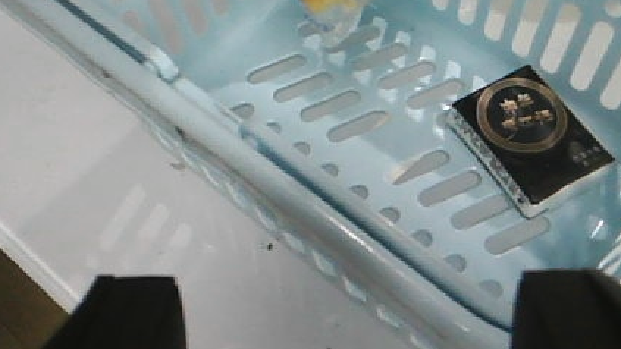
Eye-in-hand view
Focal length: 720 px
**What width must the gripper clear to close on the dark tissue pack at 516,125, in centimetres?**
7.0

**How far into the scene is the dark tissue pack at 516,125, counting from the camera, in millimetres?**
390

